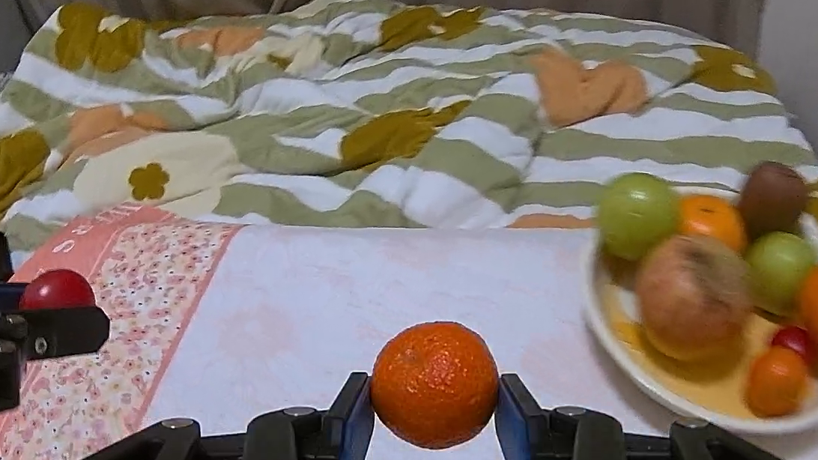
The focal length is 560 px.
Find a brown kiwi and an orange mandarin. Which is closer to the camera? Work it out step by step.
Brown kiwi: pixel (772, 197), depth ≈ 31.8 cm
Orange mandarin: pixel (435, 383), depth ≈ 13.0 cm
Depths: 13.0 < 31.8
Closer: orange mandarin
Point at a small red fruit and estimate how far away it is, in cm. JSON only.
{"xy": [795, 338], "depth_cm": 27.7}
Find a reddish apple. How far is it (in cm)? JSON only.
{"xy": [692, 290], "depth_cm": 26.6}
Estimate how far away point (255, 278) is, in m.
0.382
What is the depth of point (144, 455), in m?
0.083
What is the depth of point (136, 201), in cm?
75.5
